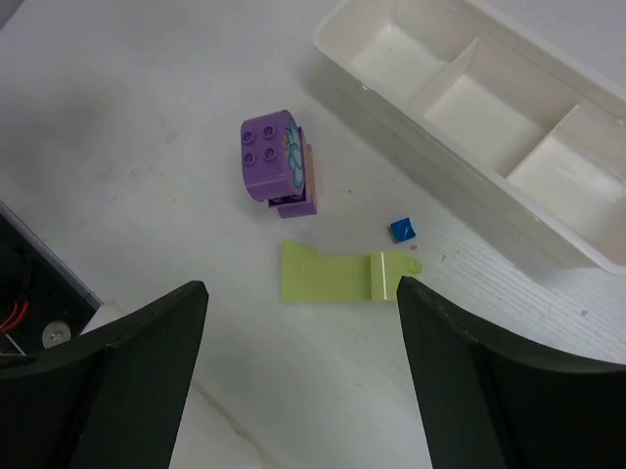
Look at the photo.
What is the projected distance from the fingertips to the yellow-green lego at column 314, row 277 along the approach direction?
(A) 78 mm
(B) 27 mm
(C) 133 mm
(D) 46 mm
A

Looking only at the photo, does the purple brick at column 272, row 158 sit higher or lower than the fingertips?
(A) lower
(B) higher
B

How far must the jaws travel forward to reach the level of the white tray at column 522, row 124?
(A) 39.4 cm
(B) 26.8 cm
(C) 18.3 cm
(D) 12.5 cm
C

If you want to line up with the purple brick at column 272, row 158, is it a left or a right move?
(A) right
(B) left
B

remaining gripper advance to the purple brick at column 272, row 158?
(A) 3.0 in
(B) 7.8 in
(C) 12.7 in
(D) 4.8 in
D

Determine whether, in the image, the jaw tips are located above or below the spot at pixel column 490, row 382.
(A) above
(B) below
A

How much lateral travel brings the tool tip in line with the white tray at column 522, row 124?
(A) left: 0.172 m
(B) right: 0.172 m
B

